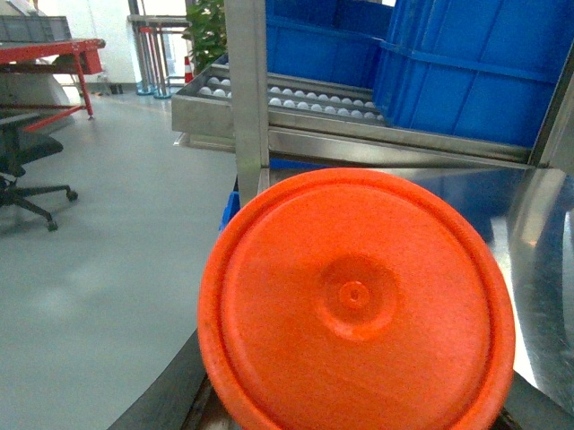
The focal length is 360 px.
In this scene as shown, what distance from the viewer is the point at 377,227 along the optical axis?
64 millimetres

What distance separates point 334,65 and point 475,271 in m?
1.227

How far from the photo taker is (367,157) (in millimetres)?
745

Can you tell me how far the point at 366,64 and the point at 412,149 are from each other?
0.560 meters

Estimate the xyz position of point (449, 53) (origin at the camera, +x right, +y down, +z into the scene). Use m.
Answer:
(0.316, -0.343, 0.725)

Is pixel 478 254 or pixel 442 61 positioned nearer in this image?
pixel 478 254

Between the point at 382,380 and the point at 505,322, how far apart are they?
24mm

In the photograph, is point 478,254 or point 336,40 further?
point 336,40

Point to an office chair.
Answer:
(32,147)

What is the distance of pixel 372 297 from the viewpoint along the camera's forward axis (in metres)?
0.064

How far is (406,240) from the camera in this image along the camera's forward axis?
6.4 cm

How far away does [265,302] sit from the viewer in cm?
6.3

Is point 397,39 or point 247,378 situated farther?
point 397,39

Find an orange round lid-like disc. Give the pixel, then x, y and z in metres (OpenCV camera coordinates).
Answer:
(359, 305), at (0.011, 0.015, 0.064)

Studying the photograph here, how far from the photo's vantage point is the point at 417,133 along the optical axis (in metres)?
0.759

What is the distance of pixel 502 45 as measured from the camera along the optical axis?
2.341 feet

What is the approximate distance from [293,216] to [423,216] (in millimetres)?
23

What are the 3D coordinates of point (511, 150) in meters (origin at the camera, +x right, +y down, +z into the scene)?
(0.475, -0.155, 0.780)

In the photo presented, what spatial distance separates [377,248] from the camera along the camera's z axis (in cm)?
6.3
